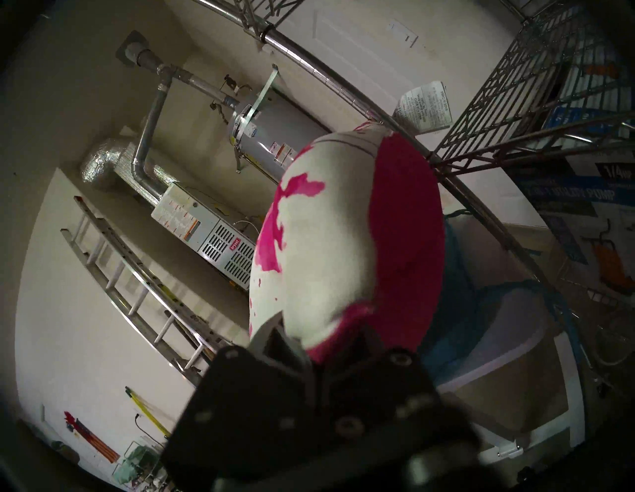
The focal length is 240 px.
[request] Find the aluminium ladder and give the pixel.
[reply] 137,303
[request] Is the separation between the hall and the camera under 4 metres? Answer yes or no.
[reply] I can't find the hall in this picture.
